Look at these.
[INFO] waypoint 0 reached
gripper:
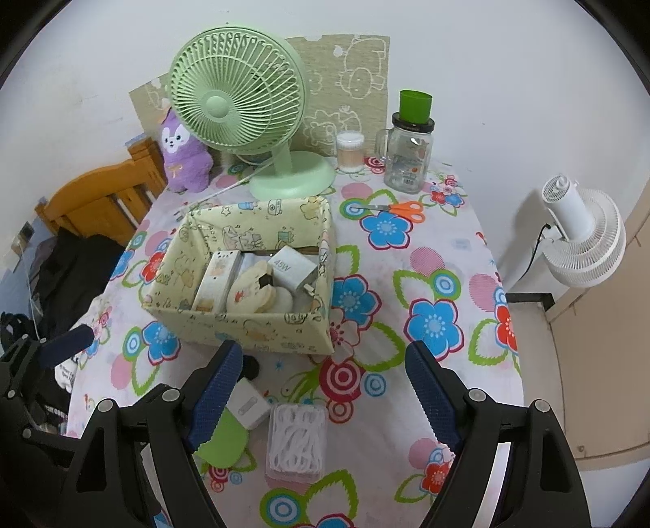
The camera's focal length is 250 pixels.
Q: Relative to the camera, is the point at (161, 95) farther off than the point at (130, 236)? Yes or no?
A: No.
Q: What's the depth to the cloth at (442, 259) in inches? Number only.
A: 13.3
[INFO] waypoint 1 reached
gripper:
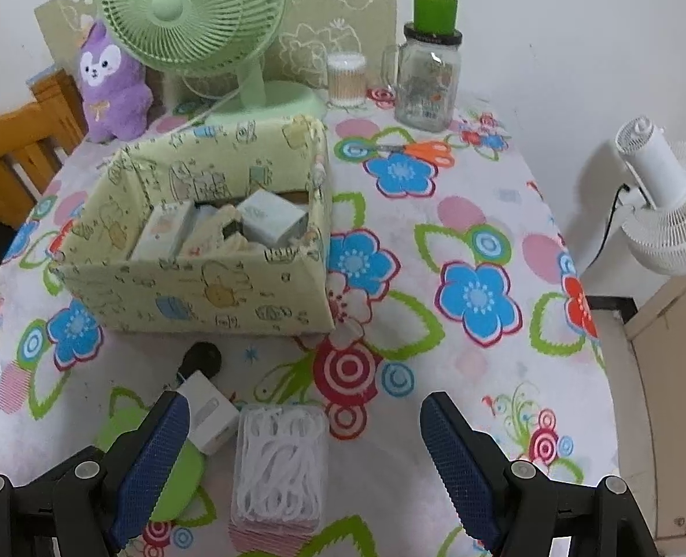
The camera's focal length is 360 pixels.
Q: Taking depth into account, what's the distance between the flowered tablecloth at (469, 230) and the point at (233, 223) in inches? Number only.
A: 8.7
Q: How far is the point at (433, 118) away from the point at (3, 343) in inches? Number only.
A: 23.0
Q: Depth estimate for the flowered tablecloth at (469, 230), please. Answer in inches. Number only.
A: 13.3
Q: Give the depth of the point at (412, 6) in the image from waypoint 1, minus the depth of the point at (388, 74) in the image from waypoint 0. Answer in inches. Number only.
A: 2.3
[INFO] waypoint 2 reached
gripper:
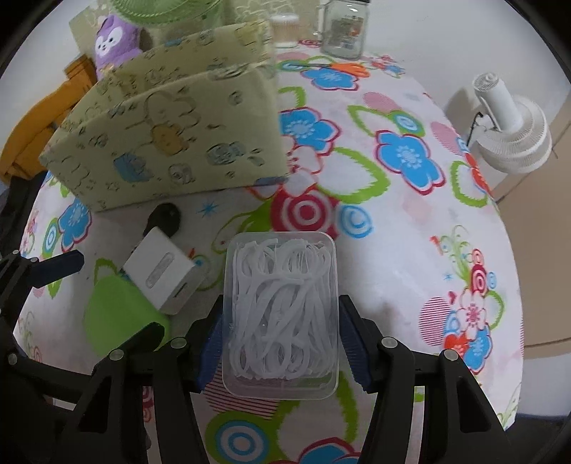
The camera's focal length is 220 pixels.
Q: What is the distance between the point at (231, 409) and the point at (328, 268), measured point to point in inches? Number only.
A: 4.3
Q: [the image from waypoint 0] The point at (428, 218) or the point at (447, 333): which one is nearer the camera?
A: point at (447, 333)
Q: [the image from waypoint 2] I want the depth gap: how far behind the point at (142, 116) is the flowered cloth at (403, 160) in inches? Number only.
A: 3.7
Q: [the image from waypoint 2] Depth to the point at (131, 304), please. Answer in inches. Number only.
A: 5.0
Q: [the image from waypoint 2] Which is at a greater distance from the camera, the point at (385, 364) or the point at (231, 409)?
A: point at (231, 409)
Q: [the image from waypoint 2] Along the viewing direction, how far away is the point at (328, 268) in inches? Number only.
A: 4.5
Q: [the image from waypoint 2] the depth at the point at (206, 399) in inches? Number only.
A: 4.4
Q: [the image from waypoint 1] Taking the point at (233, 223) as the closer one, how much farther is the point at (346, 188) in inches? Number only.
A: 3.8
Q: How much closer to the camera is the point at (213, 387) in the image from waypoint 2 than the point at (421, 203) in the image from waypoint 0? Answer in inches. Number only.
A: 11.5
